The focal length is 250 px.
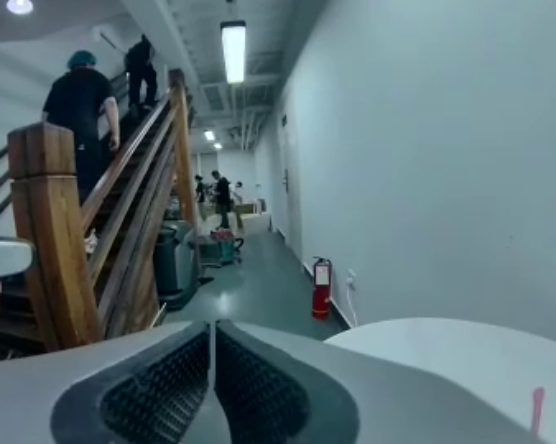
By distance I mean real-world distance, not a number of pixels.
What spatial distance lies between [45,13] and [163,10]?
1860 millimetres

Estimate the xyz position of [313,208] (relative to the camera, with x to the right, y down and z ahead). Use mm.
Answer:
(338, -130, 2414)

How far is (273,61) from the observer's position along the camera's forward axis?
9.664 ft

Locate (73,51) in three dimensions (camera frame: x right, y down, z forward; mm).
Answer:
(-2595, -2278, 2134)

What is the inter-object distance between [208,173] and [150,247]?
11.489 ft

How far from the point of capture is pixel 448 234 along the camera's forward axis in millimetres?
800

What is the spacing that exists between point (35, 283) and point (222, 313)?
5.407ft

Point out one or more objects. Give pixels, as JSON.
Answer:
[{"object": "pink stick", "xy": [537, 408]}]

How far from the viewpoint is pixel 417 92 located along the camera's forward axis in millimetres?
836

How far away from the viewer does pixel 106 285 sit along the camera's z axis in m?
0.971

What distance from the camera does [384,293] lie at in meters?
1.248

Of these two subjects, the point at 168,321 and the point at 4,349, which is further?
the point at 168,321

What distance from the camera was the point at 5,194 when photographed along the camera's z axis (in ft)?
4.305

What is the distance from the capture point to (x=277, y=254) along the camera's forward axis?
3672 millimetres

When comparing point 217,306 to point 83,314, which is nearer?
point 83,314

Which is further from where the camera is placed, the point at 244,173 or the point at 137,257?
the point at 244,173

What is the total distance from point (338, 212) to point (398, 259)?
750 millimetres

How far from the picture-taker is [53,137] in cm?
51.6
